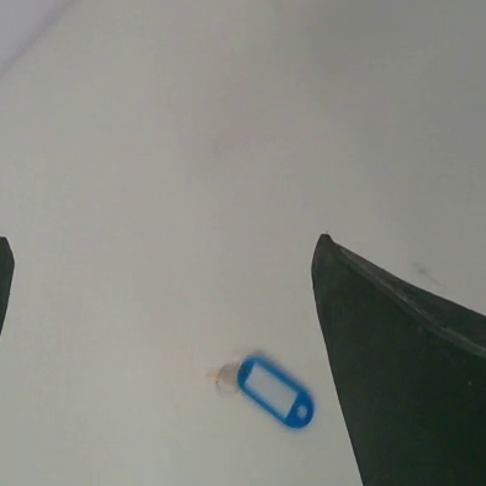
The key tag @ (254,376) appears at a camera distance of three hundred two millimetres.
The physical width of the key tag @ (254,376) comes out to twenty-four millimetres.
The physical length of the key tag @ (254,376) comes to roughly fifty-eight millimetres.
